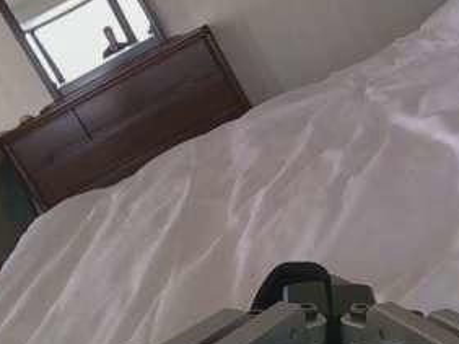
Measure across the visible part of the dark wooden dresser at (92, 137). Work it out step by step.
True span: about 111.1 cm
Opposite edges: (21, 176), (226, 65)
Span in pixels = sqrt((226 - 21)^2 + (176 - 65)^2) = 233 px
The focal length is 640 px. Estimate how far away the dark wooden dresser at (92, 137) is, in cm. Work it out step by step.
Depth = focal length * true span / span in pixels = 640 * 111.1 / 233 = 305.2 cm
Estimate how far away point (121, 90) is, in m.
2.989
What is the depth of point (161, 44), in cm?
322.4
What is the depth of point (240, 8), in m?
3.471
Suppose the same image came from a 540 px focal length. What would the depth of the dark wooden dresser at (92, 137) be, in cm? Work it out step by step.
Depth = focal length * true span / span in pixels = 540 * 111.1 / 233 = 257.5 cm
